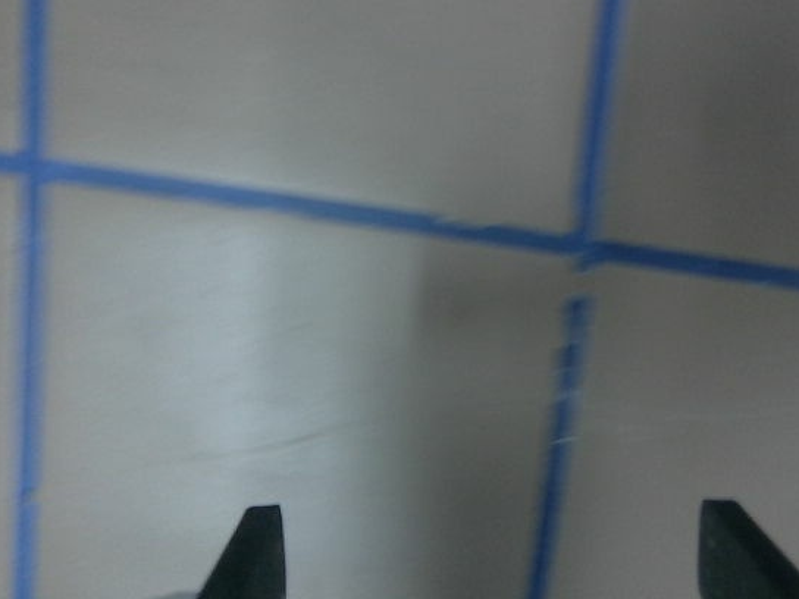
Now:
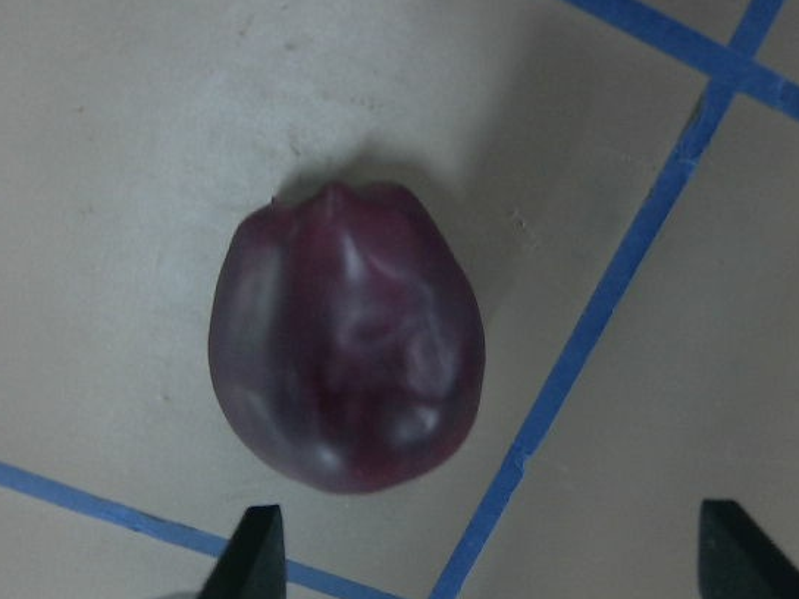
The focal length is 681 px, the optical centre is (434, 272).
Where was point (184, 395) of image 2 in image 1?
out of view
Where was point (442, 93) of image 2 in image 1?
out of view
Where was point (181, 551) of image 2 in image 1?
out of view
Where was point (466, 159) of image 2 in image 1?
out of view
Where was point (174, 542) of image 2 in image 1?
out of view
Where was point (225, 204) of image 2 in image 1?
out of view
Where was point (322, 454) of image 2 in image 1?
out of view
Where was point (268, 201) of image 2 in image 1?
out of view
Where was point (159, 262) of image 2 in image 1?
out of view
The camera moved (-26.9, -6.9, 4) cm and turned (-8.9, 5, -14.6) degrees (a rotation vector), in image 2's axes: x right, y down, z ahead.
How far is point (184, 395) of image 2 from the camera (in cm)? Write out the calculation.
In image 1: out of view, so can't triangulate
Depth by eye ≈ 24.6 cm
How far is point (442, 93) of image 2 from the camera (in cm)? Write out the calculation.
In image 1: out of view, so can't triangulate
Depth by eye ≈ 21.8 cm
